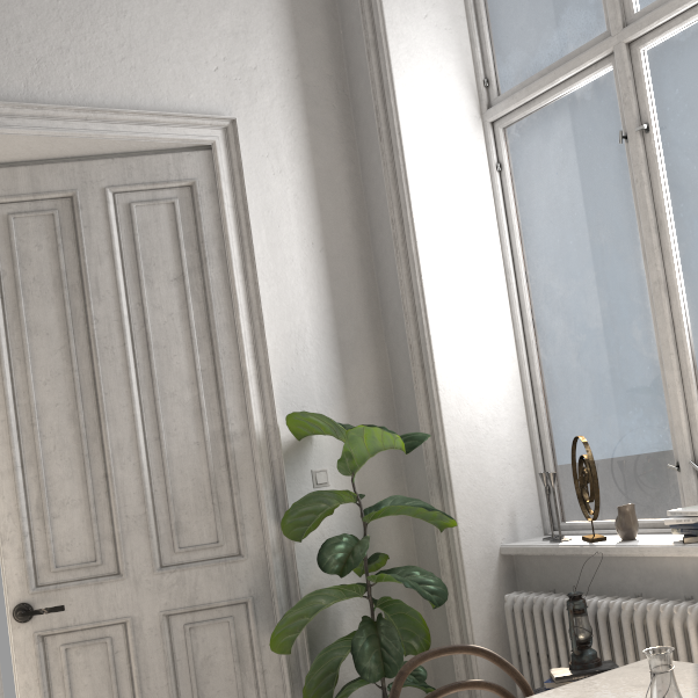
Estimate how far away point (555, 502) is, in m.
4.252
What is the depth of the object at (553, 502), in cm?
442.9
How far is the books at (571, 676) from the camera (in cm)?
346.2
